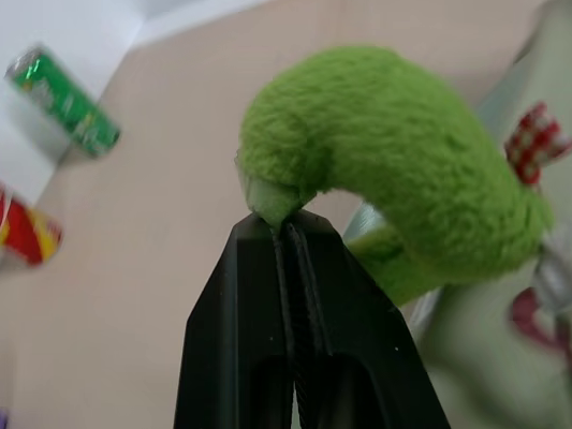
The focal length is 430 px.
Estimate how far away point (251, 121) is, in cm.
8.1
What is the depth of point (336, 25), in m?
0.484
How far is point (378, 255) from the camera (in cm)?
8.5
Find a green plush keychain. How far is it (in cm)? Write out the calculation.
Pixel: (358, 120)
Opposite edges: (261, 91), (526, 260)
Span in the image = √((526 - 261)² + (260 - 91)²) = 314 px
Physical span ≈ 5.5 cm
Distance = focal length × physical span / span in the image = 430 × 5.5 / 314 = 7.5 cm
